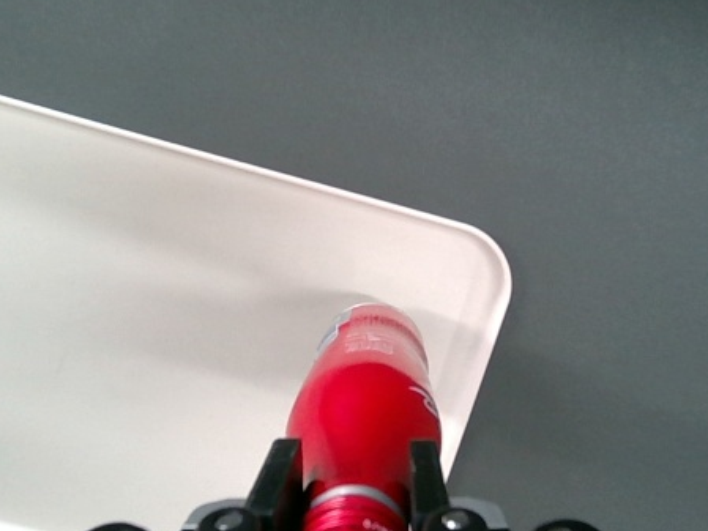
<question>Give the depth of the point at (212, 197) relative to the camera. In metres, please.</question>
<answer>Roughly 0.314 m.</answer>
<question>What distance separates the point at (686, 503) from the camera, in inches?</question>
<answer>13.6 in or so.</answer>
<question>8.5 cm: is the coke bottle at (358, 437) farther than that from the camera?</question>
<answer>yes</answer>
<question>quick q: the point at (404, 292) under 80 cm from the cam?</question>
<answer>yes</answer>
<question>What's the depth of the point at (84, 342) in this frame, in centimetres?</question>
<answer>Depth: 33.8 cm.</answer>
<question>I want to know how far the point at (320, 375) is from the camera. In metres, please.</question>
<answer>Approximately 0.191 m.</answer>
